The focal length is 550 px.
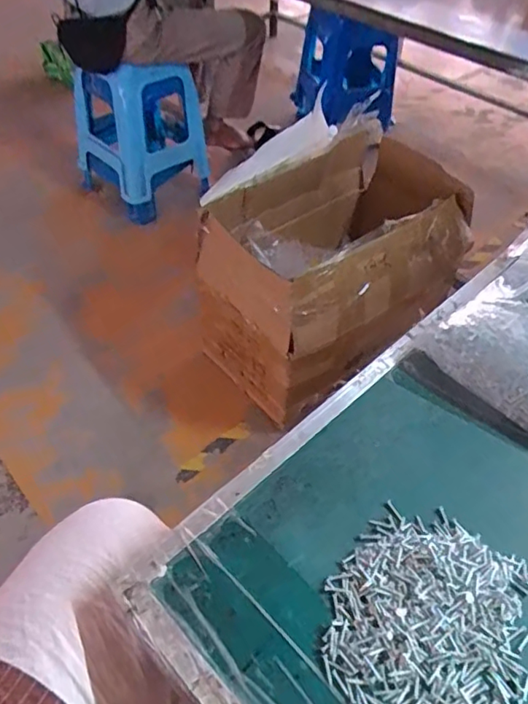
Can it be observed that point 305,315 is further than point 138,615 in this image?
Yes

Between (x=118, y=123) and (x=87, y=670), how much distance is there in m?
1.826

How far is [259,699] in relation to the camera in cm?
39.7

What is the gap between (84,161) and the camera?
6.970 ft

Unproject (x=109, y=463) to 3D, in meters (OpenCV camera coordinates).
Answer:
(-0.410, 0.297, 1.468)

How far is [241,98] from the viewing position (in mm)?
2094

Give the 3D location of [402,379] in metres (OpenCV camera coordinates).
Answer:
(0.150, 0.030, 0.596)

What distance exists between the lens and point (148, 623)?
43.0 centimetres

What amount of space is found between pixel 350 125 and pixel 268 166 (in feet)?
1.013

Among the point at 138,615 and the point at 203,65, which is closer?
the point at 138,615

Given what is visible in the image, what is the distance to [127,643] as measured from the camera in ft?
1.509

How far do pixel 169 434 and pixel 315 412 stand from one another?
3.268 ft

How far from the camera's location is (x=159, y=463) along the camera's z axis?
4.804 feet

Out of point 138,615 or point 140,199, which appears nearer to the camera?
point 138,615

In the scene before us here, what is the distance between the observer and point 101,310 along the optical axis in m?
1.675

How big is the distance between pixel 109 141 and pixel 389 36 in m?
1.252

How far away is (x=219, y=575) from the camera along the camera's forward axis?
455mm

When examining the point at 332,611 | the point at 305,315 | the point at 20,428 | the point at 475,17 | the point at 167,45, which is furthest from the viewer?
the point at 475,17

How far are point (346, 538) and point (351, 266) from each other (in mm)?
812

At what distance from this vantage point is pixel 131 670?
1.494 ft

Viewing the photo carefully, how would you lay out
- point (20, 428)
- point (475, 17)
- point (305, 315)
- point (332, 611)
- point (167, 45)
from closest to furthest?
point (332, 611)
point (305, 315)
point (20, 428)
point (167, 45)
point (475, 17)

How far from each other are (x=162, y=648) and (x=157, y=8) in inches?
73.62

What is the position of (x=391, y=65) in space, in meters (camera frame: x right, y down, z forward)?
(0.531, -1.193, 2.304)
